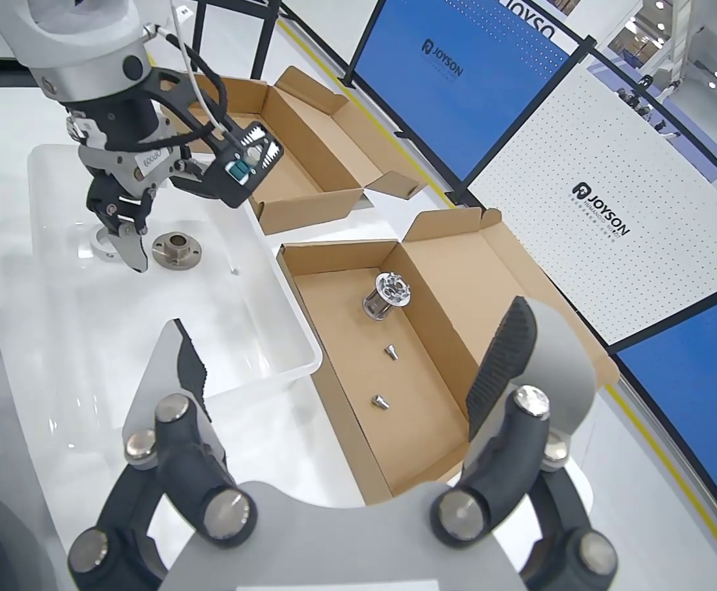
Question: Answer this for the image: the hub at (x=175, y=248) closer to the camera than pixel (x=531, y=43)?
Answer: yep

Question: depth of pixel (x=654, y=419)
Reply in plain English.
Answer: Pixel (x=654, y=419) is at a depth of 176.5 centimeters.

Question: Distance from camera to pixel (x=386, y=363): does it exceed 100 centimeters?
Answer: nope

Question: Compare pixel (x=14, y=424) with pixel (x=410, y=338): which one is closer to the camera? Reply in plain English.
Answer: The nearer to the camera, of pixel (x=14, y=424) and pixel (x=410, y=338), is pixel (x=14, y=424).

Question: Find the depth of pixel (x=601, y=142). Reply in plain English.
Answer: Measured from the camera, pixel (x=601, y=142) is 156.8 centimeters away.

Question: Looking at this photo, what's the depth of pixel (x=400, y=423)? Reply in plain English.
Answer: Pixel (x=400, y=423) is at a depth of 39.7 centimeters.

